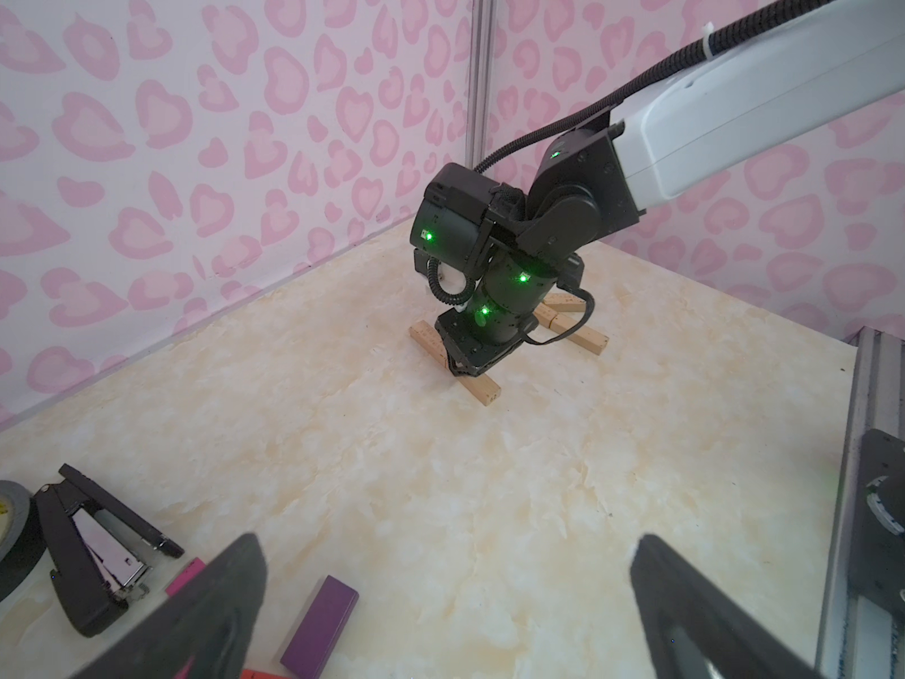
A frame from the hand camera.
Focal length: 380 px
**Question:** For a viewer looking at a mirror reflection of this photo, which item sits on the right-hand side, the stapler @ (99, 571) or the purple block @ (314, 640)?
**Answer:** the stapler

**Question:** Does nudging the purple block @ (314, 640) on its left side, as the camera sees it, move it farther or closer, relative to the stapler @ (99, 571)?
**Answer:** farther

**Question:** If a second camera were placed far out along the first camera's view direction, facing back at it, which object would it see as closer, the stapler @ (99, 571) or the plain wood block @ (423, 331)?
**Answer:** the plain wood block

